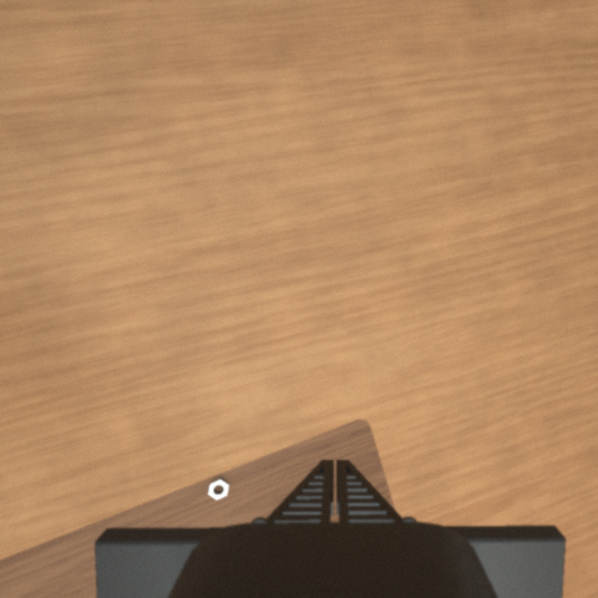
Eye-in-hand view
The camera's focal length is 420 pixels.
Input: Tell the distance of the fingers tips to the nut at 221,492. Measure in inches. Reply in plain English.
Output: The separation between the fingertips and the nut at 221,492 measures 11.5in.
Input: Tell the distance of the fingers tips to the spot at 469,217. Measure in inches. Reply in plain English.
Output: The separation between the fingertips and the spot at 469,217 measures 13.8in.
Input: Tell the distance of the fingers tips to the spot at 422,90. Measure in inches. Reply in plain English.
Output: The separation between the fingertips and the spot at 422,90 measures 15.4in.
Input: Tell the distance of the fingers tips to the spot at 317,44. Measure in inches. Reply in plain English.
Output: The separation between the fingertips and the spot at 317,44 measures 15.2in.
